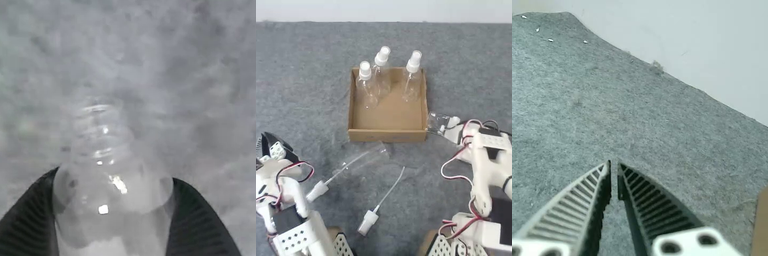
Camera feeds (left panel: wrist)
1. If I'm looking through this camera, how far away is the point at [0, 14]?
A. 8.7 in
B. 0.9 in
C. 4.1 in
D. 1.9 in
C
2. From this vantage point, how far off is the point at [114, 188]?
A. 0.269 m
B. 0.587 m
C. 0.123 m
C
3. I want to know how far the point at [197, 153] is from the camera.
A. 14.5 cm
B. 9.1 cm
A
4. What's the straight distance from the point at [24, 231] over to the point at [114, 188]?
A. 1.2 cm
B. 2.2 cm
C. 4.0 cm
C
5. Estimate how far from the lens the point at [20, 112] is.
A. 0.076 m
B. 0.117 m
B
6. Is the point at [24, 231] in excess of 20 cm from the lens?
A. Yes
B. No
B
